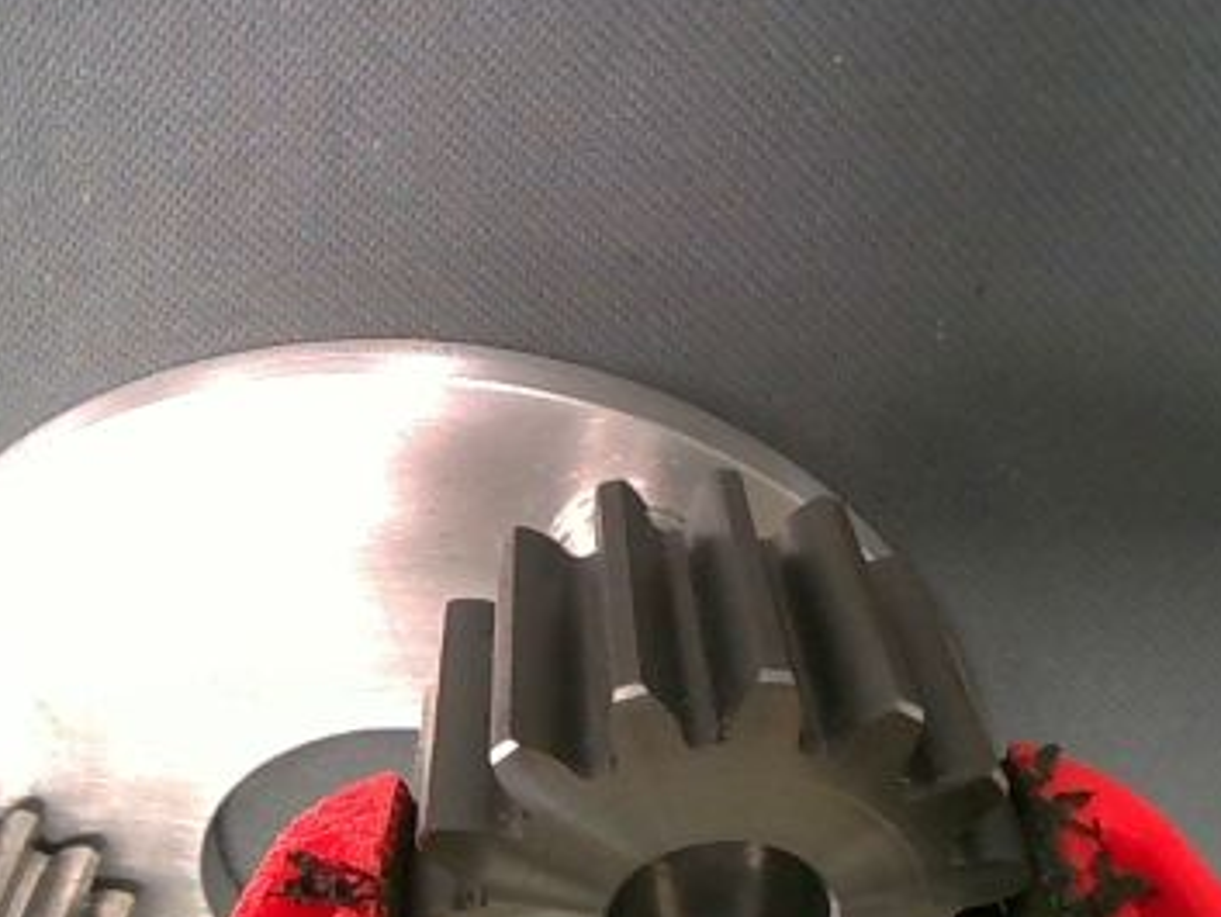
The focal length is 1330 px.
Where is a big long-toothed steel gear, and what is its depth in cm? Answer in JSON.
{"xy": [710, 828], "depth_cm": 8.4}
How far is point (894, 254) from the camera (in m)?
0.13
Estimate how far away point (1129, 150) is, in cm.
12.1
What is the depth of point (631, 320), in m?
0.13
